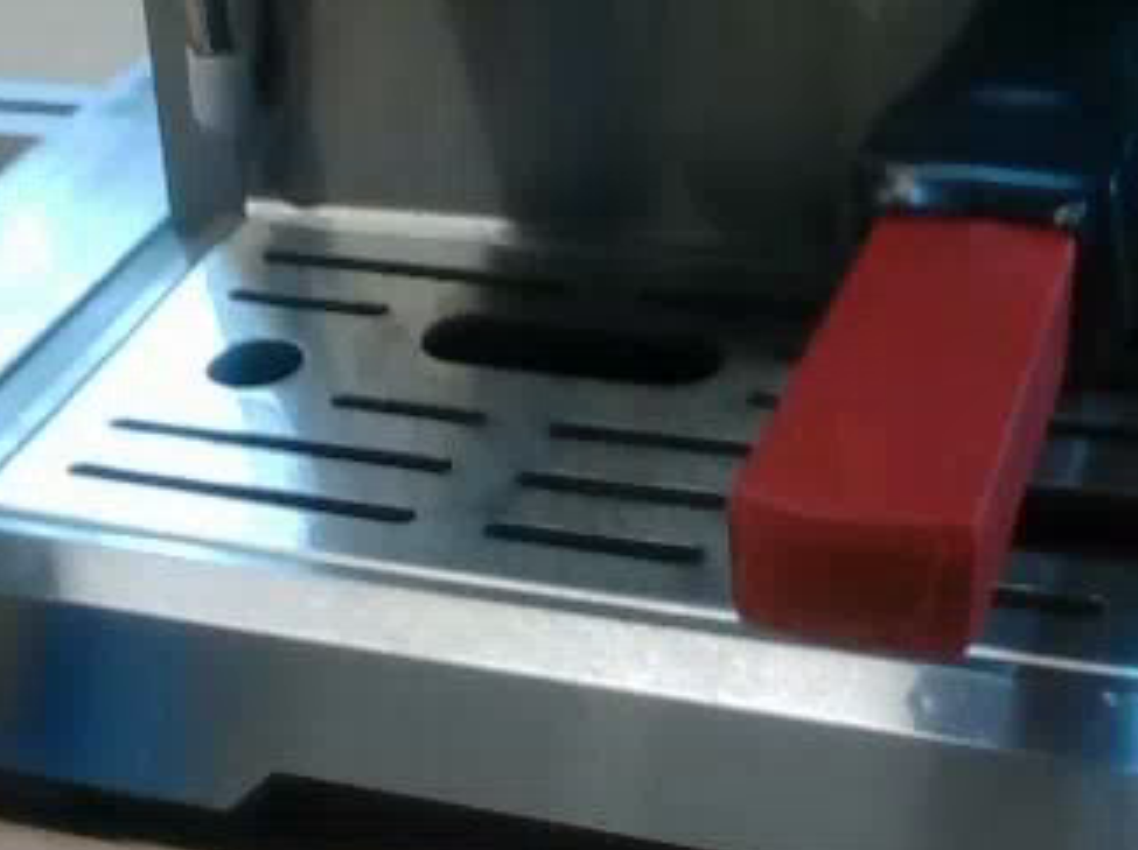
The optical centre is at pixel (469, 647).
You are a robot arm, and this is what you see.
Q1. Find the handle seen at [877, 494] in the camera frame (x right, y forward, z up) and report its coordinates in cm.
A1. 3.3, 17.3, 1.2

